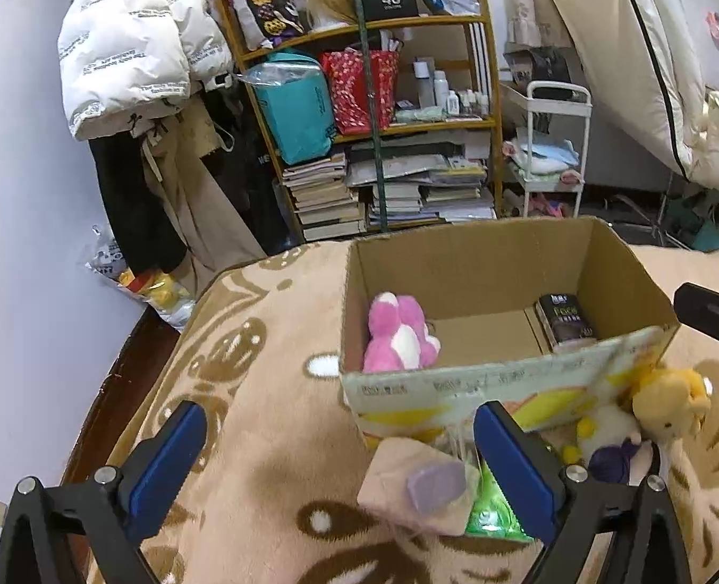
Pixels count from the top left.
depth reading for point [332, 160]:
895 millimeters
point [388, 238] observed depth:
272 millimeters
point [146, 68] depth from viewpoint:
424 millimeters
